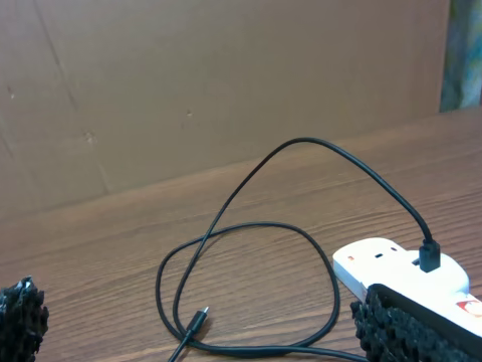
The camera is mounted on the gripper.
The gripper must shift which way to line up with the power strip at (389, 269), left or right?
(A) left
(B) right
B
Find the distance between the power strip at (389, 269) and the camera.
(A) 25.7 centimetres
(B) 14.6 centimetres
A
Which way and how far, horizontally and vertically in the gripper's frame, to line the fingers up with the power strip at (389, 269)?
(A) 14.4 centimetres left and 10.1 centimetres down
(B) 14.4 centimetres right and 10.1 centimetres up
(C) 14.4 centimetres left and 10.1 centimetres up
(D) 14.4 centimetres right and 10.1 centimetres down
D
